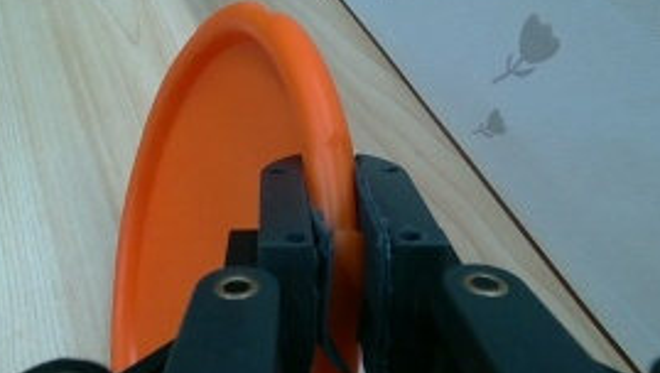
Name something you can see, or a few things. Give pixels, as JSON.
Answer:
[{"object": "orange plate", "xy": [214, 150]}]

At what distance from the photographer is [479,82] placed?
0.805 ft

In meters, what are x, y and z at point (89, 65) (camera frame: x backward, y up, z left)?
(-0.286, 0.068, 0.135)

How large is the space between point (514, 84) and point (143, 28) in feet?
0.689

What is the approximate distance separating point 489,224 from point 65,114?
0.720ft

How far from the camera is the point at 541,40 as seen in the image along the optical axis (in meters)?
0.207

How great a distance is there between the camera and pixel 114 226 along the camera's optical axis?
0.234 metres

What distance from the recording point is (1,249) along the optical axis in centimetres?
22.3

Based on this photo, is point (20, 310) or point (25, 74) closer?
point (20, 310)

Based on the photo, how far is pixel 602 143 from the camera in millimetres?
197

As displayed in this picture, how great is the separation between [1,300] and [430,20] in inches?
9.08

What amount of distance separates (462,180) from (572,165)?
0.064 metres

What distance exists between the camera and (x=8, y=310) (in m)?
0.209

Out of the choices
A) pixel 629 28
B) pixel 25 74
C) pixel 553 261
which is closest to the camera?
pixel 629 28

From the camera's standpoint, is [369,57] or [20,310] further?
[369,57]

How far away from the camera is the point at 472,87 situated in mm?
251

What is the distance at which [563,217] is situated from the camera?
0.226 metres

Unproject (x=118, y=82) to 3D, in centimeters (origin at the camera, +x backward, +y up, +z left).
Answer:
(-28.1, 5.7, 11.6)
